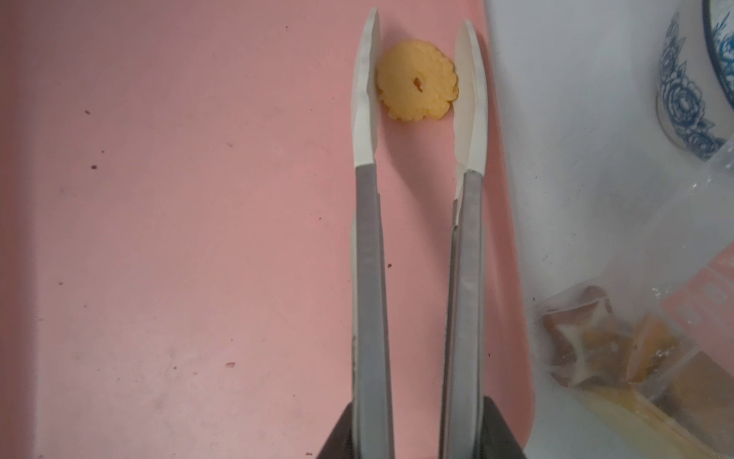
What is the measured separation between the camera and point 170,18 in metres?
0.168

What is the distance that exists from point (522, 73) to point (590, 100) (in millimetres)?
44

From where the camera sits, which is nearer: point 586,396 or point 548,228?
point 586,396

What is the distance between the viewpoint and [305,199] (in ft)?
0.509

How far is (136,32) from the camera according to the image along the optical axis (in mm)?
166

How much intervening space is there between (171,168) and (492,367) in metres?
0.173

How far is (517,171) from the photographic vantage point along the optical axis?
16.5 centimetres

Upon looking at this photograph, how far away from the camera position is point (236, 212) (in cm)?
15.3

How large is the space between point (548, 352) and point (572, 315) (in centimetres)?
2.1

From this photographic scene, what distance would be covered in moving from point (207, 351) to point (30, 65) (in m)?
0.145

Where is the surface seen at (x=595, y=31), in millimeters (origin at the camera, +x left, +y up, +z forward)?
(-142, 114, 183)

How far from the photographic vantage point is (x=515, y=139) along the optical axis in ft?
0.551

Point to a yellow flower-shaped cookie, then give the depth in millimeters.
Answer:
[415,81], 162 millimeters

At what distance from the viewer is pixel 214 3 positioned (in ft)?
0.559

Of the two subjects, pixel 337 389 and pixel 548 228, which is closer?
pixel 337 389

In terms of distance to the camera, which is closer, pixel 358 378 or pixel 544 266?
pixel 358 378

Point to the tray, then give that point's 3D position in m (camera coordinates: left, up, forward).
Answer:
(173, 239), at (0.086, -0.005, 0.151)

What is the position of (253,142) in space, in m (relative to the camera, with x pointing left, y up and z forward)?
(0.053, 0.039, 0.159)

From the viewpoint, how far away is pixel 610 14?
185 mm
